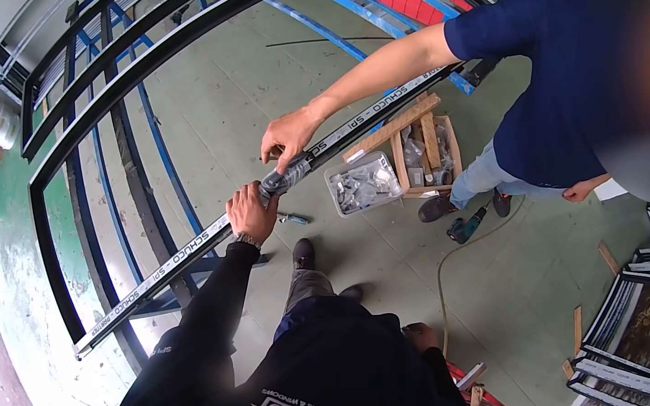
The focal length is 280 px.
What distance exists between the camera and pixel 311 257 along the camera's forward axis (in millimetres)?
1389

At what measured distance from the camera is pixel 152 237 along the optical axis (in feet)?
2.179

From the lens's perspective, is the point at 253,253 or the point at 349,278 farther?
the point at 349,278

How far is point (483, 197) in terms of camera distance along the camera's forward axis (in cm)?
144.4

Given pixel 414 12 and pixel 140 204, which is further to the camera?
pixel 414 12

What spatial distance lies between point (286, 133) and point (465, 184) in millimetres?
879

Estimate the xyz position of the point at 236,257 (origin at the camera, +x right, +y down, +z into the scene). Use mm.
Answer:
(-160, 100, 489)

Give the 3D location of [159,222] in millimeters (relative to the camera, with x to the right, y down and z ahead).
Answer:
(-460, 57, 685)

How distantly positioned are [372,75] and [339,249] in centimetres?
110.0

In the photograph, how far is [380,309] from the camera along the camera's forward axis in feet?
4.469

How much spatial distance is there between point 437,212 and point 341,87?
1.120 m

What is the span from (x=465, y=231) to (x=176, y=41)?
149.1cm

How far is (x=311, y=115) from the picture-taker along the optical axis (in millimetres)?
495

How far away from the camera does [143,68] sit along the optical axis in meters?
0.827

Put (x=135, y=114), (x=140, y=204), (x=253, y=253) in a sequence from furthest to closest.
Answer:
(x=135, y=114) → (x=140, y=204) → (x=253, y=253)

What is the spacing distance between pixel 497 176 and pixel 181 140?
1734 millimetres

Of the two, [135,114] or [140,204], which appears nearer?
[140,204]

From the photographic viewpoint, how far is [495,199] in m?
1.402

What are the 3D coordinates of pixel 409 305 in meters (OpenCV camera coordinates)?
(0.438, 0.534, 1.351)

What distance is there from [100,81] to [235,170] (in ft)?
2.961

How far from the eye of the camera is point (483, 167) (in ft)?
2.742

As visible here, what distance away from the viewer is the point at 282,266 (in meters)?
1.416

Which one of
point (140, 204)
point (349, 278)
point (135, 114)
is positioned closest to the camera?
point (140, 204)
